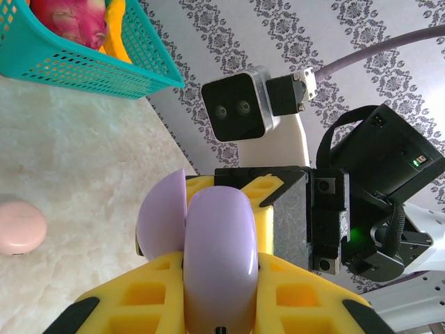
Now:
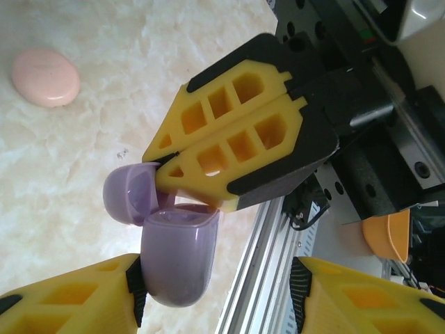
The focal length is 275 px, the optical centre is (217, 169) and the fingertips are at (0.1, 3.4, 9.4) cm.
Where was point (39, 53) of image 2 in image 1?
[19, 205]
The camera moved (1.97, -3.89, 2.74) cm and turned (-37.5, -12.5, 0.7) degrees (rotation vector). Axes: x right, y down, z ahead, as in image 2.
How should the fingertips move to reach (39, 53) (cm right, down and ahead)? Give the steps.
Match in image 1: (19, 205)
Lens distortion: small
Without the rotation = (19, 205) rotated by (37.5, 12.5, -0.7) degrees = (80, 20)
Disparity in x = 80 − 39 = 41 px
Pixels from centre = 80 − 217 = -137 px
Depth = (focal length × move right − pixels from centre × move ahead) / disparity = (275 × 1.97 − (-137) × 2.74) / 41 = (541.75 − (-375.38)) / 41 = 917.13 / 41 = 22.4 cm
Right of the camera ≈ -14.8 cm
Down from the camera ≈ -9.6 cm
From the fingertips = (right, down, depth) − fingertips = (-14.8, -9.6, 22.4) − (0.1, 3.4, 9.4) = (-14.9, -13.0, 13.0) cm
Between the fingers? no
